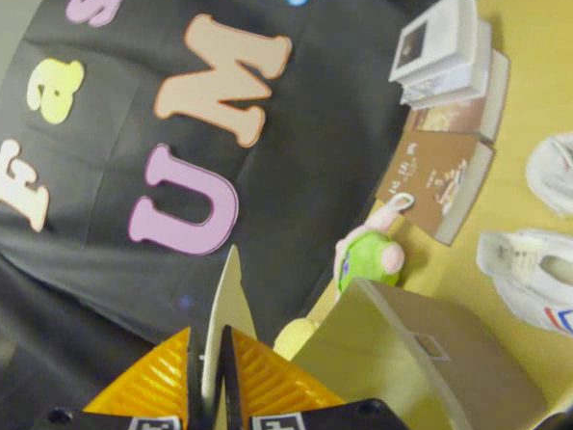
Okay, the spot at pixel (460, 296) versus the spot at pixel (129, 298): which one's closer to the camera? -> spot at pixel (460, 296)
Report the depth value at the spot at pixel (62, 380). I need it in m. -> 0.612
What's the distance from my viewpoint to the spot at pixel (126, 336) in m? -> 0.845
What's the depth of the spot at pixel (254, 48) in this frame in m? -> 0.771
